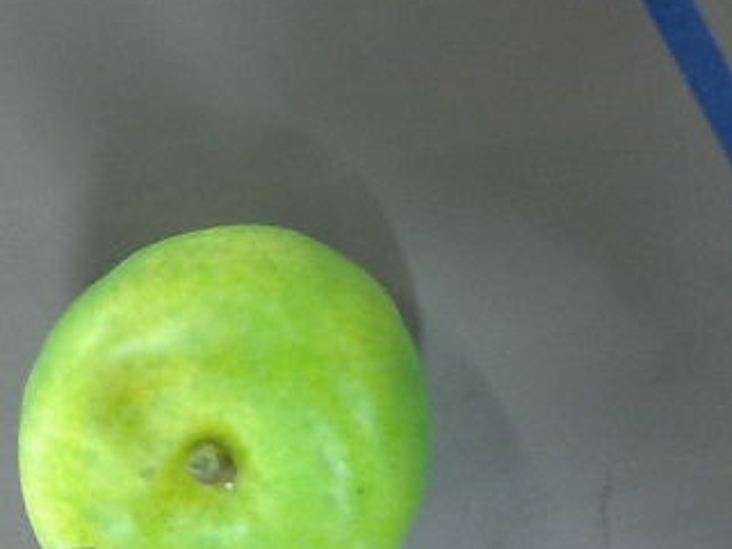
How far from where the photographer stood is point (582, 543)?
0.872 ft

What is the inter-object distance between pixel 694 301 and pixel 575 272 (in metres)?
0.029

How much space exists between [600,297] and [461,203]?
1.56 inches

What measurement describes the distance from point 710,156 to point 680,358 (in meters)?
0.049

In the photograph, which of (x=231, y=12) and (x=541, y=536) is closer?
(x=231, y=12)

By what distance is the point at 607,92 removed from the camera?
241 mm

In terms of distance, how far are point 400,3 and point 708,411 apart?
0.121 metres

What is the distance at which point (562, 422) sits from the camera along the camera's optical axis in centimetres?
25.9

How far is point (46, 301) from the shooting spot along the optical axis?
0.251 metres

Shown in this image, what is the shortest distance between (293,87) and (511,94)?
0.165ft

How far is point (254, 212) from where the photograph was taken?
247 millimetres

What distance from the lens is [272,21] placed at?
0.780 ft

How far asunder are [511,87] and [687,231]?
0.053 metres

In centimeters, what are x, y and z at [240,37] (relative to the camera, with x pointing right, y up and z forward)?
(-2.9, 5.4, 23.9)

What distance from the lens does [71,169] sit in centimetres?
24.5

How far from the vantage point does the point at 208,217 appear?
0.247 m

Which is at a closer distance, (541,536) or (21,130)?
(21,130)

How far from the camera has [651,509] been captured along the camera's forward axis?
264 millimetres

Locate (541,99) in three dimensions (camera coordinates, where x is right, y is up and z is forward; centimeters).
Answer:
(4.0, 4.0, 24.2)

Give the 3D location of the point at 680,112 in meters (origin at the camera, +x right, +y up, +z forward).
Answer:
(0.072, 0.037, 0.242)

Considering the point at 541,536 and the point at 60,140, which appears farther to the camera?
the point at 541,536
